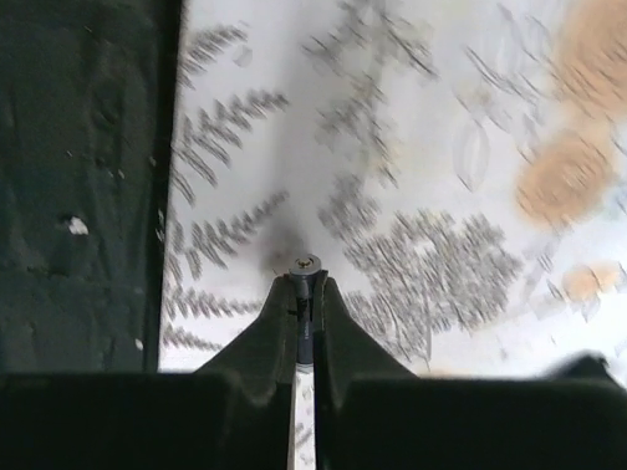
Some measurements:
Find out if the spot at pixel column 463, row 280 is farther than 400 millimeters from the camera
nope
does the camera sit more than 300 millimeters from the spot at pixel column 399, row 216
nope
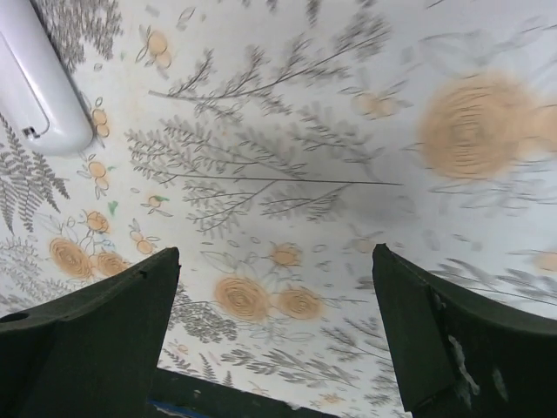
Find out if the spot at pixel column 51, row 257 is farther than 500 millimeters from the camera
nope
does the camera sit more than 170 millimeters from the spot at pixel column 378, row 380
yep
